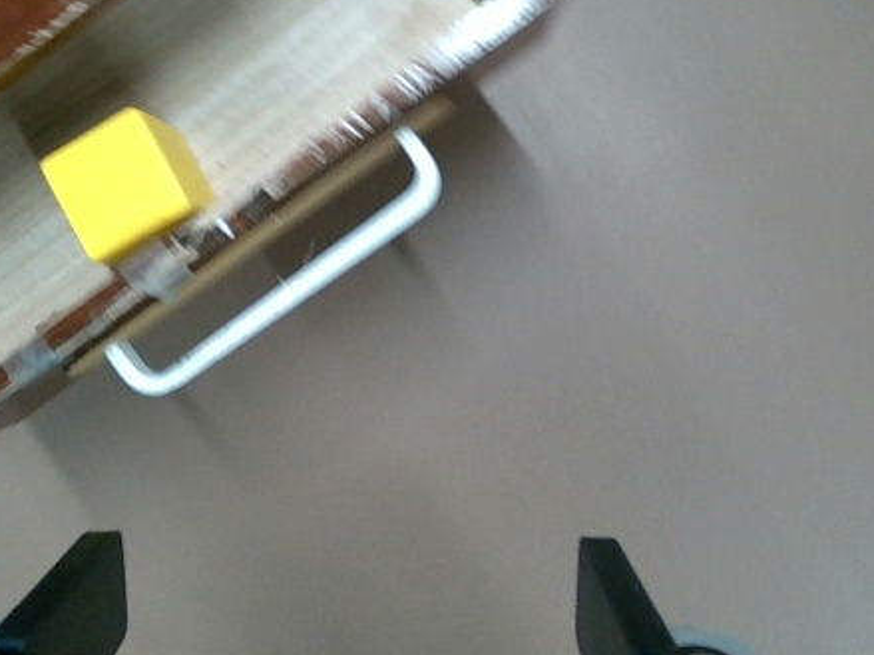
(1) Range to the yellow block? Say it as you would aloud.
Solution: thirty-one centimetres
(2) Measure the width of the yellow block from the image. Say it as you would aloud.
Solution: six centimetres
